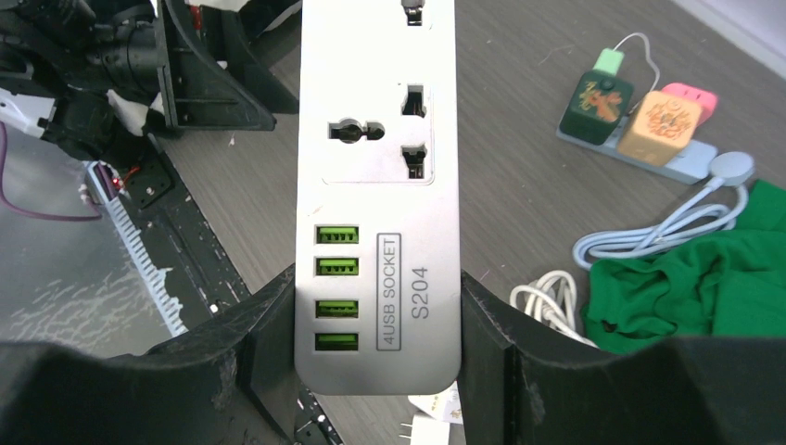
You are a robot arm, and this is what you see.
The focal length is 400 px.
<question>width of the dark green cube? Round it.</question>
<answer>About 0.06 metres.</answer>
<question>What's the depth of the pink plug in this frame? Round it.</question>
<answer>0.43 metres from the camera.</answer>
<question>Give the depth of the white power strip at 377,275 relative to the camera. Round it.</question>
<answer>Somewhere near 0.12 metres.</answer>
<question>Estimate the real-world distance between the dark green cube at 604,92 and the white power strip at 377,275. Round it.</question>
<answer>Straight line: 0.43 metres.</answer>
